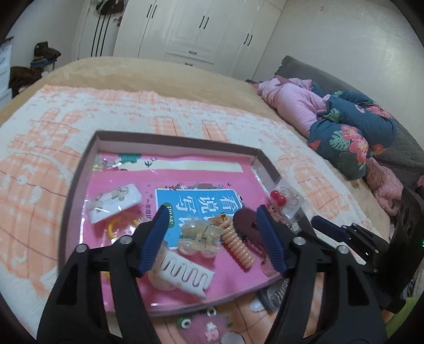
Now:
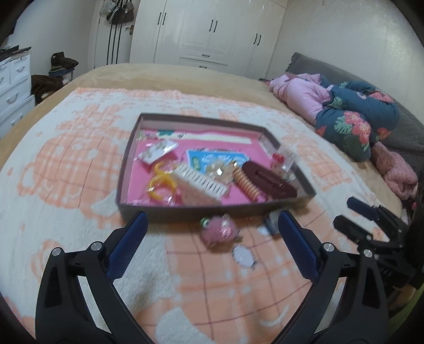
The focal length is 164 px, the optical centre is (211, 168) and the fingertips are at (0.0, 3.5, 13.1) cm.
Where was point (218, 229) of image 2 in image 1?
[202, 333]
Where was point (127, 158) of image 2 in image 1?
[70, 208]
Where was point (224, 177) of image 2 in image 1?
[208, 244]
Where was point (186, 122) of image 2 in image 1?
[157, 143]
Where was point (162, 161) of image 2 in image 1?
[118, 215]
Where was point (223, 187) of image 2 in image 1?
[207, 275]
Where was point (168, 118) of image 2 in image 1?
[133, 137]
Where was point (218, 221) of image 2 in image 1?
[201, 321]
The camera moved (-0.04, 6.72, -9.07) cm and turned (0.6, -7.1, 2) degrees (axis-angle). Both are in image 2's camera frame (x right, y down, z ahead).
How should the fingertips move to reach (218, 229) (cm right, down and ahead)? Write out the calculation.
Same point in image 1: (202, 333)
Lens distortion: too large to triangulate
Estimated depth: about 16.7 cm
Right of the camera: about 0.7 cm
Down from the camera: about 6.5 cm
From the fingertips = (right, down, depth) - fingertips = (0.7, 6.5, 16.7) - (0.0, 3.5, 13.1) = (0.7, 3.0, 3.6) cm
Would closing now pinch that exact spot? no
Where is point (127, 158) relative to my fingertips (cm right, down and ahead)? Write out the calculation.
Same point in image 1: (70, 208)
Lens distortion: too large to triangulate
Estimated depth: about 21.0 cm
Right of the camera: about -12.1 cm
Down from the camera: about -1.4 cm
From the fingertips = (right, down, depth) - fingertips = (-12.1, -1.4, 21.0) - (0.0, 3.5, 13.1) = (-12.1, -4.9, 7.9) cm
Would closing now pinch that exact spot? no
